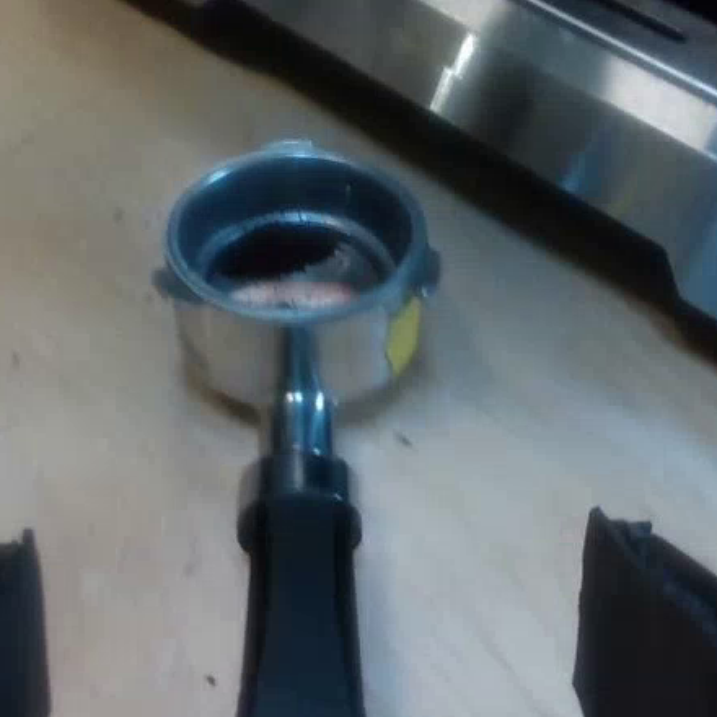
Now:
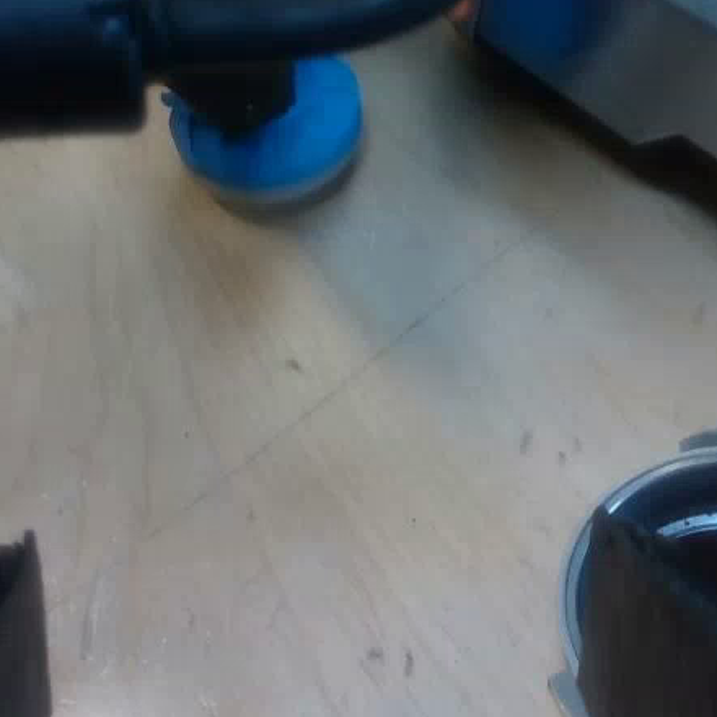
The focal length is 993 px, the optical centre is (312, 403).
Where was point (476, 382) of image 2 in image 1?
[78, 178]
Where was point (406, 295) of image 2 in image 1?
[21, 122]
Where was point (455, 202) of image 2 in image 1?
[64, 62]
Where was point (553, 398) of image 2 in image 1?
[140, 187]
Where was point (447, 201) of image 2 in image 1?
[57, 61]
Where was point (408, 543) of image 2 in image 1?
[17, 284]
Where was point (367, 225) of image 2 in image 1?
out of view
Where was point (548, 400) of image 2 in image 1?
[136, 188]
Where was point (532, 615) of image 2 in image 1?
[118, 323]
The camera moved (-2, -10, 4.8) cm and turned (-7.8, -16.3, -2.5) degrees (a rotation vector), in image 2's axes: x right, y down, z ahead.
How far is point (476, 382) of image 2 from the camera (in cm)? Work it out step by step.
Same point in image 1: (78, 178)
Lens distortion: small
Corrected for the turn = (78, 178) rotated by (7.8, 16.3, 2.5) degrees = (375, 33)
Parallax in y = 33 - 382 = -349 px
Pixels from centre = 33 - 403 = -370 px
Depth = (focal length * move down - pixels from centre * move ahead) / parallax = (993 * (-10) - (-370) * 4.8) / (-349) = (-9930 - (-1776)) / (-349) = -8154 / (-349) = 23.4 cm
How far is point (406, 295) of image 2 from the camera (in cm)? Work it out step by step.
Same point in image 1: (21, 122)
Lens distortion: small
Corrected for the turn = (21, 122) rotated by (7.8, 16.3, 2.5) degrees = (320, -23)
Parallax in y = -23 - 295 = -318 px
Pixels from centre = -23 - 403 = -426 px
Depth = (focal length * move down - pixels from centre * move ahead) / parallax = (993 * (-10) - (-426) * 4.8) / (-318) = (-9930 - (-2044.8)) / (-318) = -7885.2 / (-318) = 24.8 cm
